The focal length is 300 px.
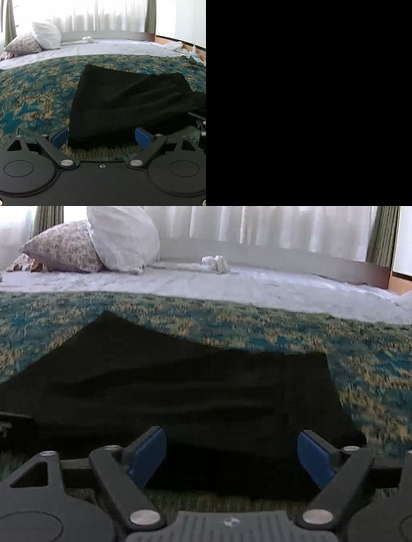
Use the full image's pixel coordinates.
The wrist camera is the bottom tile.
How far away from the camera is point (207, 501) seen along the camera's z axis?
0.588 feet

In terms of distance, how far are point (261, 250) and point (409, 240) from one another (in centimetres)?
91.5

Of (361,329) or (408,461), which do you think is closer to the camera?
(408,461)

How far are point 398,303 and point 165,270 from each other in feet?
3.41

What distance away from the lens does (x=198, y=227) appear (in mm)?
1678

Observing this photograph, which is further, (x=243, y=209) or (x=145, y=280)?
(x=243, y=209)

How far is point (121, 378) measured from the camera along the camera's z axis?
0.29 metres

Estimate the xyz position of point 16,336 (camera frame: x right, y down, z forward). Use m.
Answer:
(-0.321, -0.059, 0.422)

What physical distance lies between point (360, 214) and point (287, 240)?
53.6cm

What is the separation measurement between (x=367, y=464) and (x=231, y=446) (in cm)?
12.2

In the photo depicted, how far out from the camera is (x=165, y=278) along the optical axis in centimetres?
108.1

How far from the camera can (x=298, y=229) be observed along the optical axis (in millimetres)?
1624

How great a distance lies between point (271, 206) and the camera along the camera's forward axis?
158.5 centimetres

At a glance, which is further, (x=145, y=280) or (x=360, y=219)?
(x=360, y=219)

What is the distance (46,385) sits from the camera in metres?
0.27

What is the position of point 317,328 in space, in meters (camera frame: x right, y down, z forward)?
(0.234, -0.096, 0.592)

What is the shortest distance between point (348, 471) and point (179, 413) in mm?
178

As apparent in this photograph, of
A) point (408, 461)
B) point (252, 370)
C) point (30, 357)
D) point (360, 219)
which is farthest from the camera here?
point (360, 219)

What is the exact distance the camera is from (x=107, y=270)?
121.5cm

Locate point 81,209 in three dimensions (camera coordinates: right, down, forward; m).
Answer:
(-0.873, -1.087, 1.657)

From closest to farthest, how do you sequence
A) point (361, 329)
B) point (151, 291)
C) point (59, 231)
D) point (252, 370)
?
point (252, 370) < point (361, 329) < point (151, 291) < point (59, 231)

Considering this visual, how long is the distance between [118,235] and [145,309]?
0.73 meters

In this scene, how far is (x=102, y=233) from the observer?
3.619 feet
